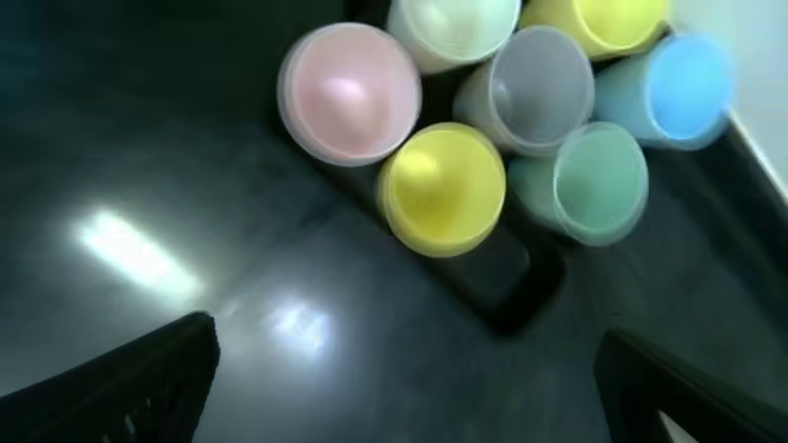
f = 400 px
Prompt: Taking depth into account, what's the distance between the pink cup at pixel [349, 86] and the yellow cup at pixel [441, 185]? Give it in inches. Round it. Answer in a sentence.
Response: The distance separating the pink cup at pixel [349, 86] and the yellow cup at pixel [441, 185] is roughly 3 in.

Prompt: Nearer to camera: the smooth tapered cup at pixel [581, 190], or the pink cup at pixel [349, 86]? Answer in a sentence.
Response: Out of the smooth tapered cup at pixel [581, 190] and the pink cup at pixel [349, 86], closest to the camera is the pink cup.

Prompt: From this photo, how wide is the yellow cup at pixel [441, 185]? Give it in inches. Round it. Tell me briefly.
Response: The yellow cup at pixel [441, 185] is roughly 3 in across.

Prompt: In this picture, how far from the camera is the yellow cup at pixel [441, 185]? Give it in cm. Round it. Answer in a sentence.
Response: From where the picture was taken, the yellow cup at pixel [441, 185] is about 27 cm away.

